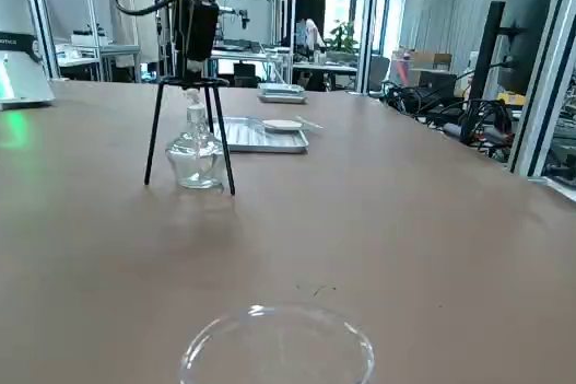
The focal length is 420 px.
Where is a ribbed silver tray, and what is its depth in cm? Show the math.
Pixel: (247, 135)
Edge pixels: (226, 134), (304, 136)
Apparent size = sqrt((304 - 226)^2 + (136 - 134)^2) = 78 px
True size ≈ 14.7 cm
Distance from the camera = focal length * true size / apparent size = 420 * 14.7 / 78 = 79.2 cm
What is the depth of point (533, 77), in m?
0.63
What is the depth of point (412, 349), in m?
0.27
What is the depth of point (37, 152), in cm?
63.4
